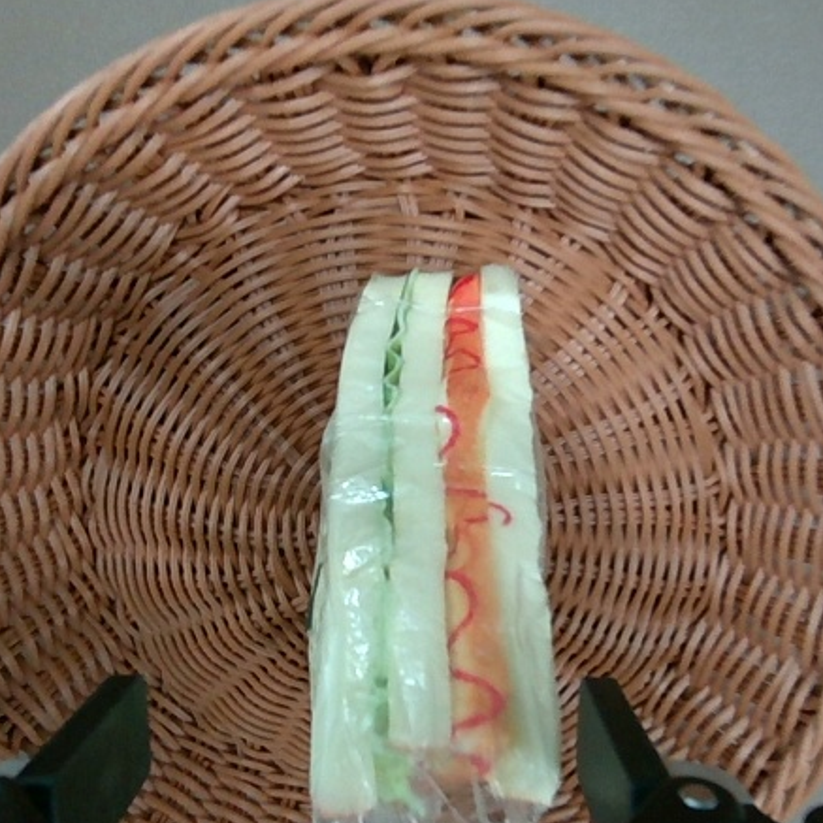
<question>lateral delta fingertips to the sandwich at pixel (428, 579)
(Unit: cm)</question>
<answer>right by 1.3 centimeters</answer>
